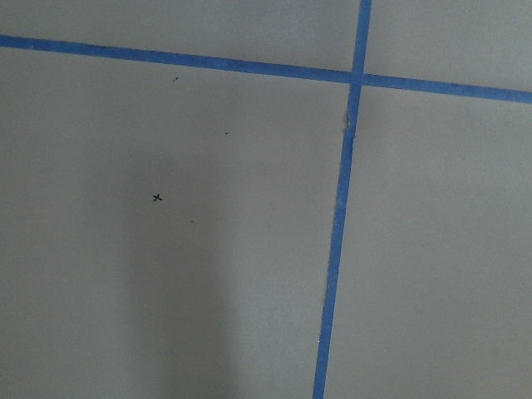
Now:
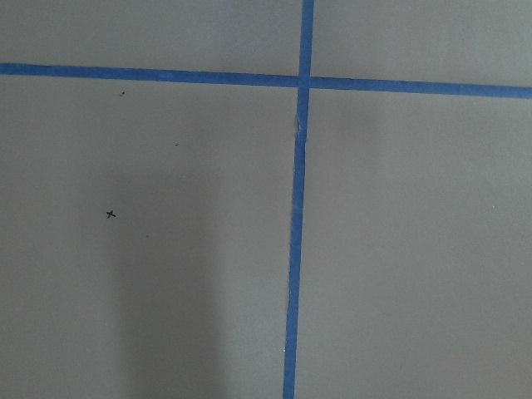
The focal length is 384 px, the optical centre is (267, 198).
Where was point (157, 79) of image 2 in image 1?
[211, 67]
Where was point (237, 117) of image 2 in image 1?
[287, 110]
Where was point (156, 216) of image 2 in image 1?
[202, 203]
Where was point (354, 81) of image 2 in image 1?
[406, 81]
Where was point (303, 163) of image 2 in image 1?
[350, 159]
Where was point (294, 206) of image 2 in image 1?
[338, 201]
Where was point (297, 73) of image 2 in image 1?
[350, 69]
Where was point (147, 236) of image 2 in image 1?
[191, 222]
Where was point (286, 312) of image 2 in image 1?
[322, 305]
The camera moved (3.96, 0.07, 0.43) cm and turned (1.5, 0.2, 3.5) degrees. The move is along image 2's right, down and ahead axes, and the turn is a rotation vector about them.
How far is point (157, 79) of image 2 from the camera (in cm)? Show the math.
In image 1: (211, 67)
Lens distortion: small
Corrected for the turn = (211, 67) rotated by (-1.5, -0.2, -3.5) degrees = (203, 82)
Disparity in x = 203 - 157 = 46 px
Pixels from centre = 203 - 267 = -64 px
Depth = (focal length · move right - pixels from centre · move ahead) / disparity = (384 · 3.96 - (-64) · 0.43) / 46 = (1520.64 - (-27.52)) / 46 = 1548.16 / 46 = 33.7 cm
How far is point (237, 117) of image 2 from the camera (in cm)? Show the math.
In image 1: (287, 110)
Lens distortion: small
Corrected for the turn = (287, 110) rotated by (-1.5, -0.2, -3.5) degrees = (280, 120)
Disparity in x = 280 - 237 = 43 px
Pixels from centre = 280 - 267 = 13 px
Depth = (focal length · move right - pixels from centre · move ahead) / disparity = (384 · 3.96 - 13 · 0.43) / 43 = (1520.64 - 5.59) / 43 = 1515.05 / 43 = 35.2 cm
